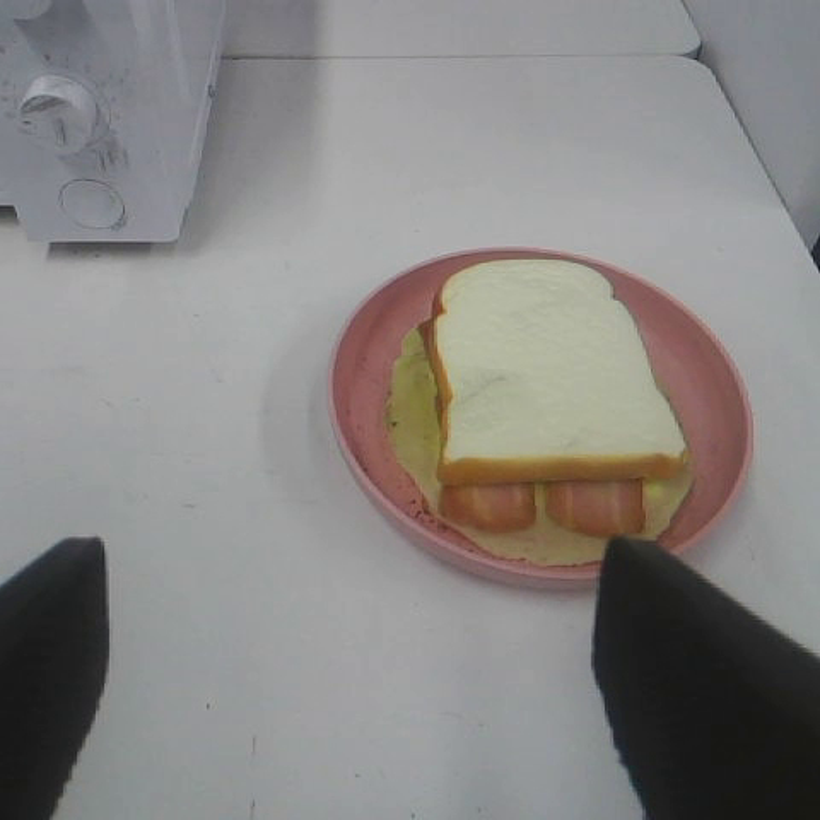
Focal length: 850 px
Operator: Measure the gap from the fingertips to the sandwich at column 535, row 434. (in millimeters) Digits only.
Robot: 277
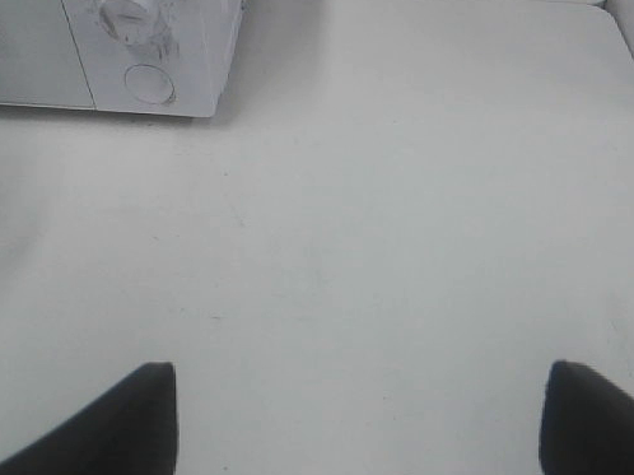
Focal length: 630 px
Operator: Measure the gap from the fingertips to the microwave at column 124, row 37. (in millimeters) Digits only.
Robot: 392
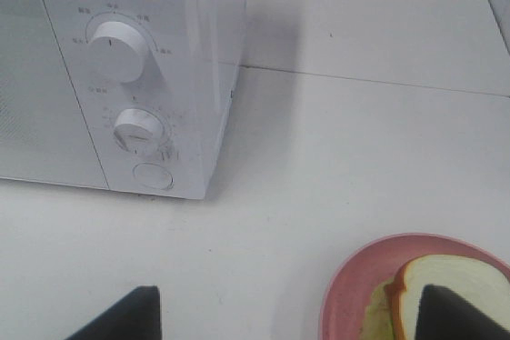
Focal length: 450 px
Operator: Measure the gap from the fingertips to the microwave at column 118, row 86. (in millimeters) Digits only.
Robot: 280
